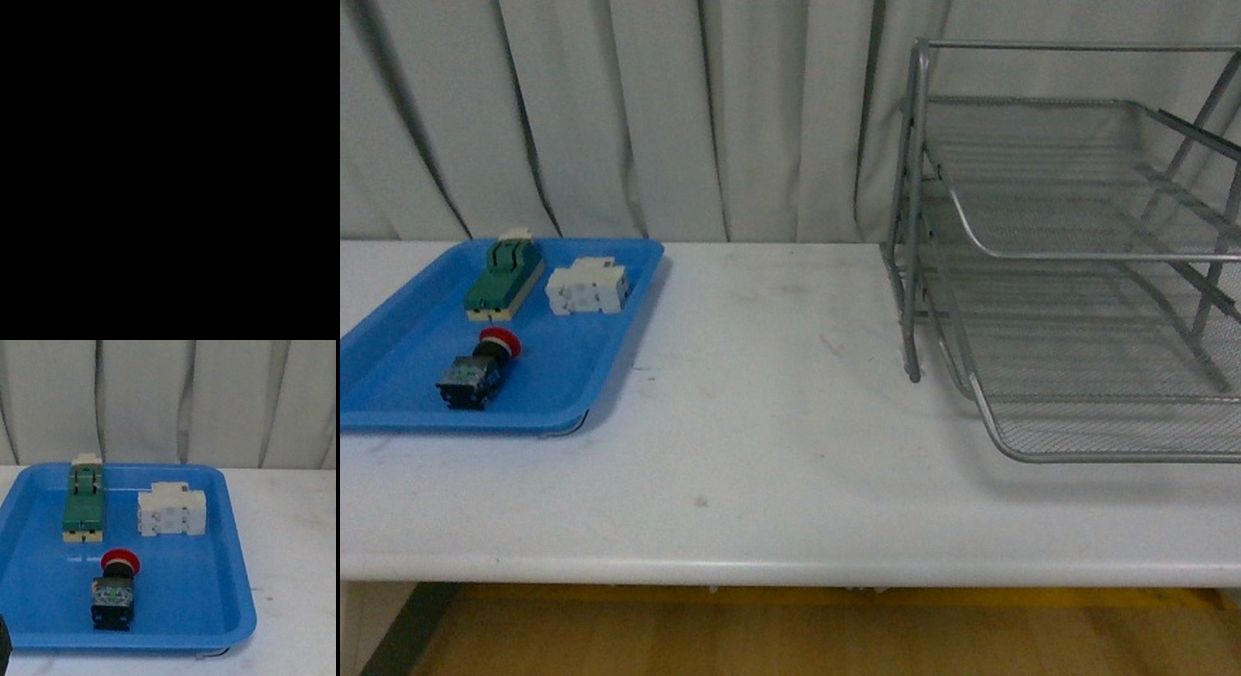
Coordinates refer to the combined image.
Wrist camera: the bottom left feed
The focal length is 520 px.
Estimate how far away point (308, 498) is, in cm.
68.1
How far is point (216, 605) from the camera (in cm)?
50.0
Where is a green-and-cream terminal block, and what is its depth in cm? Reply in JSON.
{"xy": [83, 501], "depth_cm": 60.6}
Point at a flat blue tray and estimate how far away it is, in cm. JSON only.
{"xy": [22, 587], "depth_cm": 51.4}
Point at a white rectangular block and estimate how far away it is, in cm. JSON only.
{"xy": [173, 511], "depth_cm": 58.1}
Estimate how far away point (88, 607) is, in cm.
49.2
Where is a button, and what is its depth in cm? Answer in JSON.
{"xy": [114, 592], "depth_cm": 46.6}
